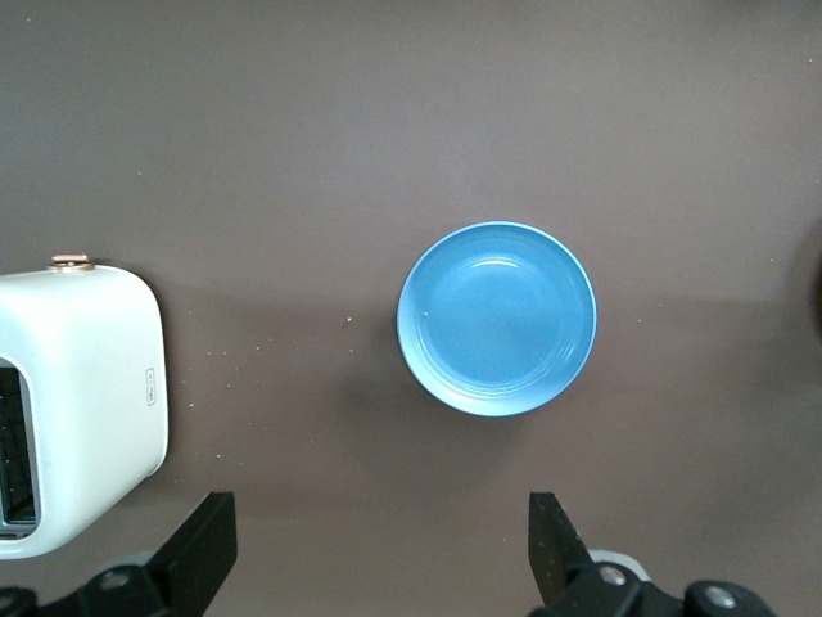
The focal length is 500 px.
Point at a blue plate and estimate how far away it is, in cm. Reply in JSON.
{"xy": [497, 309], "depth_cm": 51.3}
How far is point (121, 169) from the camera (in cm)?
50.0
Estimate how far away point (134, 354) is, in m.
0.46
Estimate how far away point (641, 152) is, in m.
0.49
